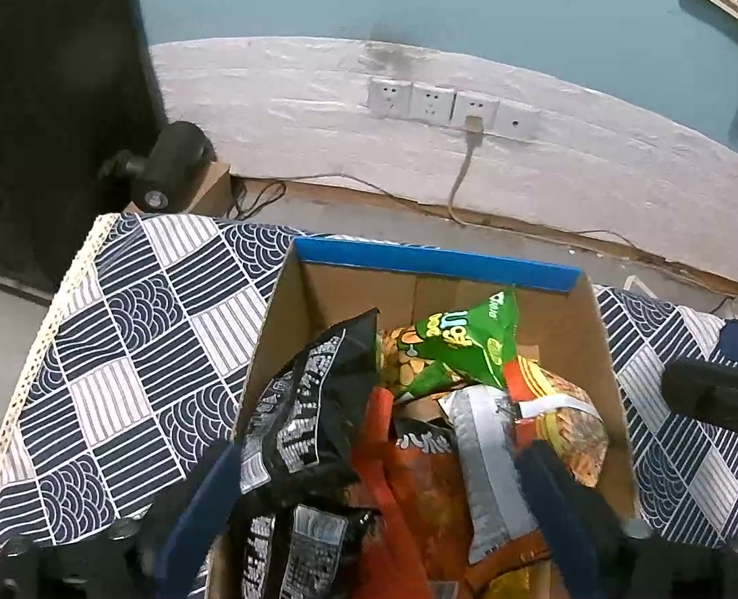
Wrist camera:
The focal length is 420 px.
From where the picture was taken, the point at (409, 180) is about 933 mm away.
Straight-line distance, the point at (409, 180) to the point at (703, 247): 822 mm.
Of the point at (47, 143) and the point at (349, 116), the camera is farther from the point at (349, 116).
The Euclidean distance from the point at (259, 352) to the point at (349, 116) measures 718 mm.
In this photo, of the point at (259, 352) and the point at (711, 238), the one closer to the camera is the point at (259, 352).
